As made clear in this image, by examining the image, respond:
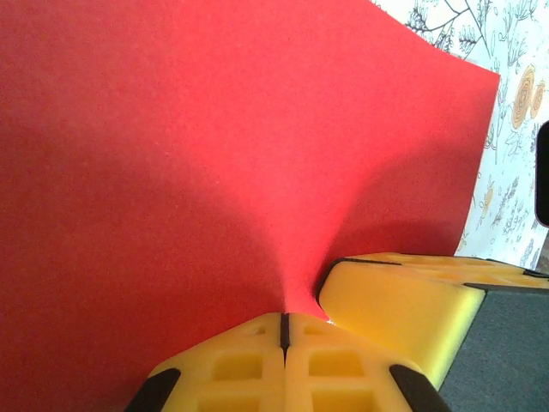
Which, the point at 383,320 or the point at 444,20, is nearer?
the point at 383,320

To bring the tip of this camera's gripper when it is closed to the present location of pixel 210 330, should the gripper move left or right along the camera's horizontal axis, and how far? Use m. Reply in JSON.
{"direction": "left", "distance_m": 0.017}

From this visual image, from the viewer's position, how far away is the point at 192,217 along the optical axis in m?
0.065

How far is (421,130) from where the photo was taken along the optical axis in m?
0.122

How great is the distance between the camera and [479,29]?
13.7 cm

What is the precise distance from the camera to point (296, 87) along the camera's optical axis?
0.244 feet

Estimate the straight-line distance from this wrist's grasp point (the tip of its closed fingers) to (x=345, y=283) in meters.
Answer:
0.022

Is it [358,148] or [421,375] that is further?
[358,148]

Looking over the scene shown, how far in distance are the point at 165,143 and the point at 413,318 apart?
70mm

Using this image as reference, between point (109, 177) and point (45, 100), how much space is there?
13 mm

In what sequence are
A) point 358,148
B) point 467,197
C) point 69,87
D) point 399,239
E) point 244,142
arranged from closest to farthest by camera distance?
point 69,87
point 244,142
point 358,148
point 399,239
point 467,197

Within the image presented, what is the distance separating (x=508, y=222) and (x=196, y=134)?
0.298m

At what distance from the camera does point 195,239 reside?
0.067 meters

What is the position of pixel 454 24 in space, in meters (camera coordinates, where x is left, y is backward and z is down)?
(-0.065, -0.121, -0.067)

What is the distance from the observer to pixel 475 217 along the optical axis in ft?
0.672

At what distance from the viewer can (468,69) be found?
13.5 centimetres

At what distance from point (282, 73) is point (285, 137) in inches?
0.54

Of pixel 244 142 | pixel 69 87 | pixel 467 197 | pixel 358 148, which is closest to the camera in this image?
pixel 69 87

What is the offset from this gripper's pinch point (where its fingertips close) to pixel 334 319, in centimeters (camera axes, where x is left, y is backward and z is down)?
(-1.4, -0.1, -0.2)

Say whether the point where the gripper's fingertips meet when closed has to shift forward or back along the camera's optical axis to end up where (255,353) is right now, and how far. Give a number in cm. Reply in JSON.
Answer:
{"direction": "back", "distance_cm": 2.3}

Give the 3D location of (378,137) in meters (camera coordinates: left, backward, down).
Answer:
(-0.031, -0.104, -0.021)

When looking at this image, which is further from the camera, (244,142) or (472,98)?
(472,98)

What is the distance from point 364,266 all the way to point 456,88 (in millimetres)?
88

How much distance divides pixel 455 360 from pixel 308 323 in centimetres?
3.5

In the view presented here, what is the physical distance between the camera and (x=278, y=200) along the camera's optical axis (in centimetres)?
8.0

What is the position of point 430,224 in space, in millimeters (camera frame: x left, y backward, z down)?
(-70, -152, 8)

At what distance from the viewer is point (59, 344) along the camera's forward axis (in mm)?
54
